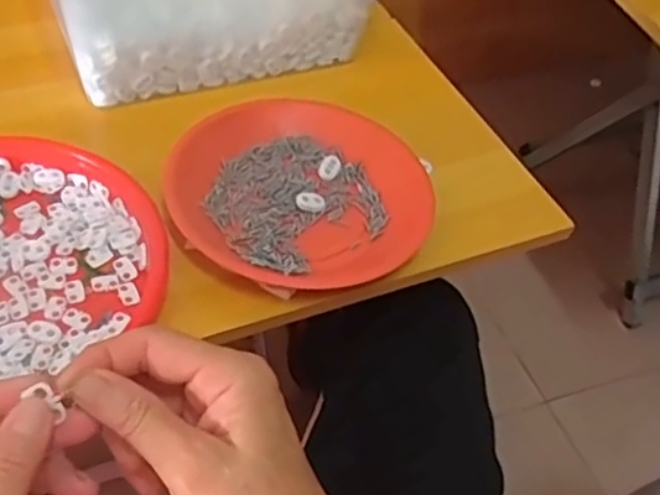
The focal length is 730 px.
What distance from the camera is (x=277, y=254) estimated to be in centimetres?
52.3

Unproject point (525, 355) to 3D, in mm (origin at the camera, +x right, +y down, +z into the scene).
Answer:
(281, 162, 1098)

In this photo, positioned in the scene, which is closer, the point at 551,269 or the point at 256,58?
the point at 256,58

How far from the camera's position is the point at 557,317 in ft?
3.781

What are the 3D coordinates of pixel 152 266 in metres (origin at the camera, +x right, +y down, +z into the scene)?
(-0.124, 0.014, 0.496)

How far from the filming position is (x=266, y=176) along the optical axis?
576 mm

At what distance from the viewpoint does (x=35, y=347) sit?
1.468 ft

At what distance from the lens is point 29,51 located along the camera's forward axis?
26.23 inches

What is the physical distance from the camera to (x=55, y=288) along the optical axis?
481 millimetres

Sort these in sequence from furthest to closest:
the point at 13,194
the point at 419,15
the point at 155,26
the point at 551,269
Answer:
1. the point at 419,15
2. the point at 551,269
3. the point at 155,26
4. the point at 13,194

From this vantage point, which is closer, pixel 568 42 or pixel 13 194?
pixel 13 194

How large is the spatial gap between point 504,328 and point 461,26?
572 mm

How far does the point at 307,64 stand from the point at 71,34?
20.6 centimetres

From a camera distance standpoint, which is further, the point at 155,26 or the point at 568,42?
the point at 568,42

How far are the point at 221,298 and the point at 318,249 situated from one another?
80 mm

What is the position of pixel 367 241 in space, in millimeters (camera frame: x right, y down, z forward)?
(25, -3, 549)

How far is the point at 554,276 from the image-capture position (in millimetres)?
1213

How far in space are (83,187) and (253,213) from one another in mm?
129

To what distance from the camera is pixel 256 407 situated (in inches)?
10.96

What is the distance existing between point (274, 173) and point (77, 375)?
1.055 ft

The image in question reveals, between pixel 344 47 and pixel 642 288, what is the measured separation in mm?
716

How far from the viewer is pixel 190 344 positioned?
29.1 centimetres

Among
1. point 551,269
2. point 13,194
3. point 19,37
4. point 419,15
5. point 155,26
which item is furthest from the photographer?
point 419,15
